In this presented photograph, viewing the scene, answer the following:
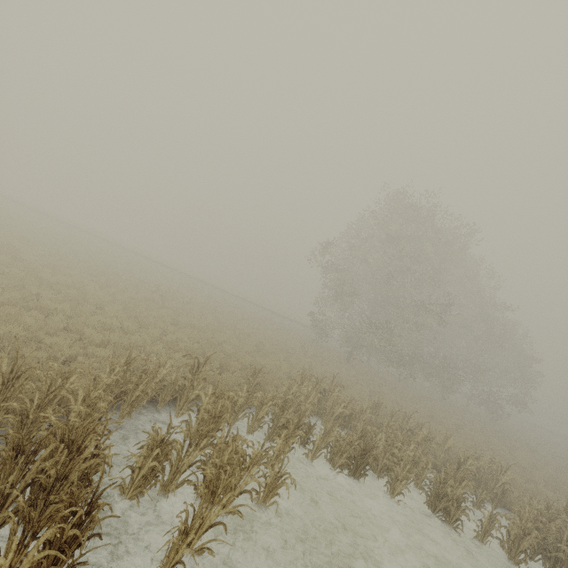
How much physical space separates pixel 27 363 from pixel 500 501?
1720 cm

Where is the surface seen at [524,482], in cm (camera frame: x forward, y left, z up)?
(1612, -1368, -1126)

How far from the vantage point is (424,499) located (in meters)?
10.6

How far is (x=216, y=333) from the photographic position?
55.1ft

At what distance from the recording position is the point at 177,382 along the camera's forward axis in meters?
8.31

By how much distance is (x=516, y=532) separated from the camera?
8.65 meters

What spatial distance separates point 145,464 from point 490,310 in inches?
1335

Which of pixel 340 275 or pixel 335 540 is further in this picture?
pixel 340 275

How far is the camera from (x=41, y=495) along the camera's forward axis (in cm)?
409

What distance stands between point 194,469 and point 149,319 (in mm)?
8598

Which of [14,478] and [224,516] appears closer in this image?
[14,478]

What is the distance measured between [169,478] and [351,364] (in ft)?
76.9

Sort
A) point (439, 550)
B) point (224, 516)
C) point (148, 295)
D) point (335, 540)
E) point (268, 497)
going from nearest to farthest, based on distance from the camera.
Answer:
point (224, 516)
point (268, 497)
point (335, 540)
point (439, 550)
point (148, 295)

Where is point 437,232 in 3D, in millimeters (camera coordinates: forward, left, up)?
(23406, -12691, 4279)

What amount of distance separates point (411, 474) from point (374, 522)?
7.00ft

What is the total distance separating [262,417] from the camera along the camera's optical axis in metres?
9.16

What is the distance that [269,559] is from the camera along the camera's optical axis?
586 cm

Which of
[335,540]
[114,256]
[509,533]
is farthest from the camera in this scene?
[114,256]

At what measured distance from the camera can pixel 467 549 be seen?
892 centimetres

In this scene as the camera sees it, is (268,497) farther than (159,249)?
No

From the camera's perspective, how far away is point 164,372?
824 cm
